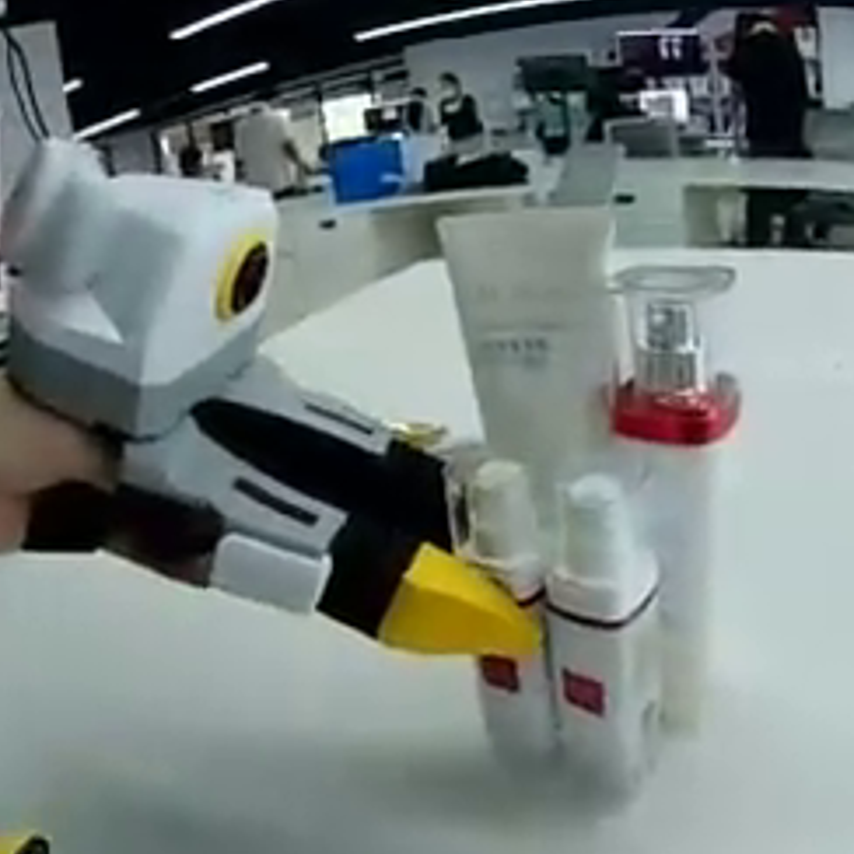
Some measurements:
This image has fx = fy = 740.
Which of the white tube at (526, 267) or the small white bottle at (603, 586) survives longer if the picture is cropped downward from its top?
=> The small white bottle.
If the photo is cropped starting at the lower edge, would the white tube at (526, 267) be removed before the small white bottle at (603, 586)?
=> No.
